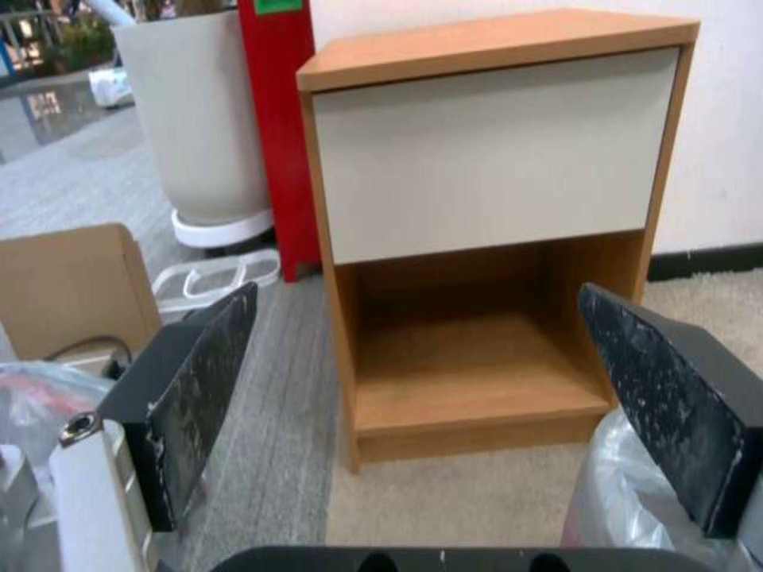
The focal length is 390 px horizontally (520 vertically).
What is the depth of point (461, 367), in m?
0.631
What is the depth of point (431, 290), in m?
0.796
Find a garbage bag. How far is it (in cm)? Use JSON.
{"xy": [628, 492], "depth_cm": 23.1}
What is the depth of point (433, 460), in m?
0.593
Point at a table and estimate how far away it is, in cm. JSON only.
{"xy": [492, 160], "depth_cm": 41.1}
